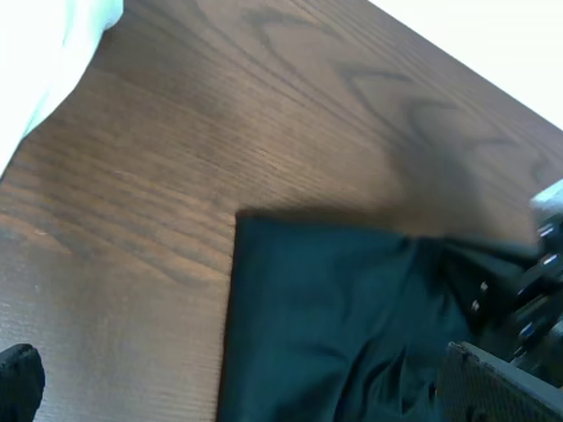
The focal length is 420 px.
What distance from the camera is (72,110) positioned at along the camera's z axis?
0.295 meters

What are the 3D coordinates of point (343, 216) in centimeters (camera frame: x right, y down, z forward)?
(5.9, 0.6, 41.7)

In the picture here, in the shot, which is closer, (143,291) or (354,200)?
(143,291)

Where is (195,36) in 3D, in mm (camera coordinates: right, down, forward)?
(-75, -151, 358)

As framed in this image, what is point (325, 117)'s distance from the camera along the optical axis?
42.3 cm

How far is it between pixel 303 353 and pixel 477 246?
16.2 centimetres

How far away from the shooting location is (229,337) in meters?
0.321

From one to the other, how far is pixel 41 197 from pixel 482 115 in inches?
20.54

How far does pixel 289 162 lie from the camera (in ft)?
1.285

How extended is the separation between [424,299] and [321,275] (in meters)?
0.124

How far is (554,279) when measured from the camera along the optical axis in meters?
0.290

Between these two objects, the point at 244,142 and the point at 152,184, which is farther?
the point at 244,142

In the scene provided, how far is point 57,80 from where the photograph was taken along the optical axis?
28.3cm

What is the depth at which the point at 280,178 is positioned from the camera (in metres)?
0.384

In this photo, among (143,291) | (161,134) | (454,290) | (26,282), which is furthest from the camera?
(454,290)

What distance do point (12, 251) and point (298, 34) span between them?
1.057ft

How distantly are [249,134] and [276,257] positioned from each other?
0.373ft

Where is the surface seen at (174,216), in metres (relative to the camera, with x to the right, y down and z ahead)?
(-0.085, 0.005, 0.325)

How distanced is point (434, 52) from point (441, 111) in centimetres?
7.5

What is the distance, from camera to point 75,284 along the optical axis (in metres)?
0.280

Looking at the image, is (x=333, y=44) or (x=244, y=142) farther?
(x=333, y=44)

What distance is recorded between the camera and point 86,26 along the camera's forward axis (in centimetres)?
28.7

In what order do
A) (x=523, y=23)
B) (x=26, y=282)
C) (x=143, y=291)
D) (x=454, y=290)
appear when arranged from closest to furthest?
(x=26, y=282) → (x=143, y=291) → (x=454, y=290) → (x=523, y=23)
